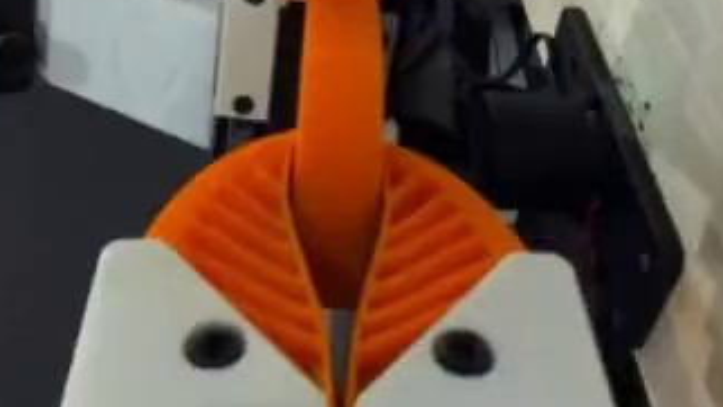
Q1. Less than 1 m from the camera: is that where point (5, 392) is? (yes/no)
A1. No.

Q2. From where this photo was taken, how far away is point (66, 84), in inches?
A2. It's 12.8 in away.

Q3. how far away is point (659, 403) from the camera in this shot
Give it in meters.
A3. It's about 0.377 m away.

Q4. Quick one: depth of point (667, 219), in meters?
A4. About 0.370 m from the camera.

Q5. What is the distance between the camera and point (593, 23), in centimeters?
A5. 47.2 cm or so.

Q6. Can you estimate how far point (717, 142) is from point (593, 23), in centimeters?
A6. About 16.0 cm.

